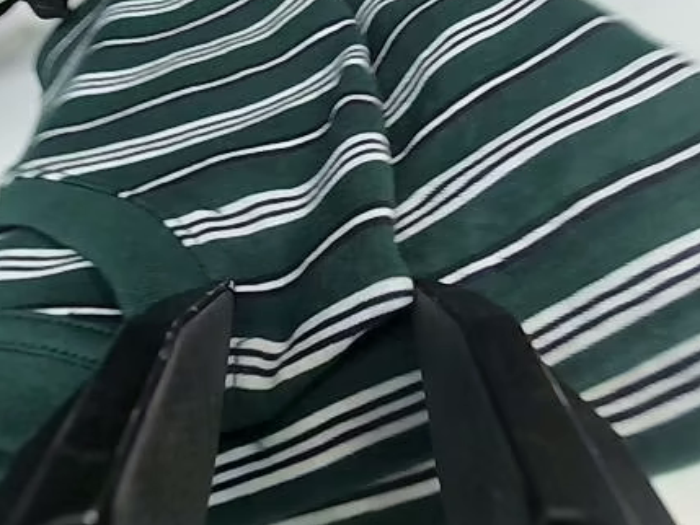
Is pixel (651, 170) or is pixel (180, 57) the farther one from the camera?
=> Pixel (180, 57).
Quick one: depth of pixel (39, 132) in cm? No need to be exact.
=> 14 cm.
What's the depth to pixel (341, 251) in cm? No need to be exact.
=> 10 cm.
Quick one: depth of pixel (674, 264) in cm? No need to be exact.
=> 9 cm.
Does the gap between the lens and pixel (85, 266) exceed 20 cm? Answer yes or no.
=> No.
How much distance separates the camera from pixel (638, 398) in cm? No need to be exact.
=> 9 cm.
